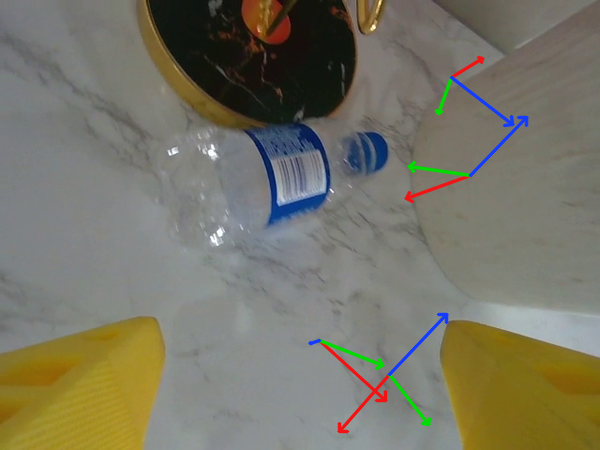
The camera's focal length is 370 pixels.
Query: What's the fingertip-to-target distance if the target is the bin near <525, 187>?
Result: Distance is 0.212 m.
